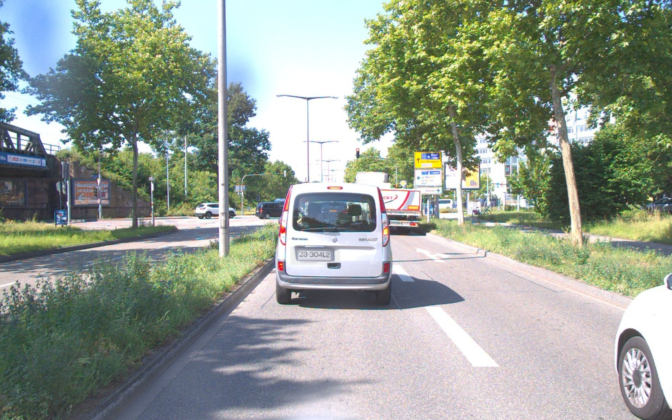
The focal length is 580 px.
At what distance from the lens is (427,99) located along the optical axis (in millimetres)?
30826

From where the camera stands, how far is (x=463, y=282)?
11627 millimetres

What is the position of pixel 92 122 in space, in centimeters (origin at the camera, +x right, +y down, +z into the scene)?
(-1475, -505, 3531)

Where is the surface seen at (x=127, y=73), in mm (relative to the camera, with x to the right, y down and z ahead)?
(-10823, -6747, 30214)

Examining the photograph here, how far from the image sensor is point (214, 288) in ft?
27.8

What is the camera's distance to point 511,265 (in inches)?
588

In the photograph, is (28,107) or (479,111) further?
(28,107)

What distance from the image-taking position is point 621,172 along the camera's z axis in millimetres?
30520

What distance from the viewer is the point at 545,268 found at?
1297cm

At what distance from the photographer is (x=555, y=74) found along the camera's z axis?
1585 cm

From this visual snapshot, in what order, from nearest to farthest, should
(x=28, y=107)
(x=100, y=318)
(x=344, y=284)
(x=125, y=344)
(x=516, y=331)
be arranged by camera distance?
(x=100, y=318) → (x=125, y=344) → (x=516, y=331) → (x=344, y=284) → (x=28, y=107)

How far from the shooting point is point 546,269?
12740 mm

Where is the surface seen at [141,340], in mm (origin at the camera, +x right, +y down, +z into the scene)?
(-1776, 1142, 5352)

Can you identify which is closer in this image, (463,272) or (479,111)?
(463,272)

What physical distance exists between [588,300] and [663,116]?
6.62m

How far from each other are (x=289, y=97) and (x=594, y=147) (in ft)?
87.7

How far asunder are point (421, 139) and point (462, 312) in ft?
124

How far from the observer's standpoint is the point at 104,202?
64.9 m

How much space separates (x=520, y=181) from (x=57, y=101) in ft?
99.9

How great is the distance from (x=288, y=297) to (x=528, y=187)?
118 feet

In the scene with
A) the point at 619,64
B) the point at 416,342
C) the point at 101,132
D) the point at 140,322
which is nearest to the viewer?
the point at 140,322

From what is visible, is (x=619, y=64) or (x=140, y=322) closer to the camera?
(x=140, y=322)

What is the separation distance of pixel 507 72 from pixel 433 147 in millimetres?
30607
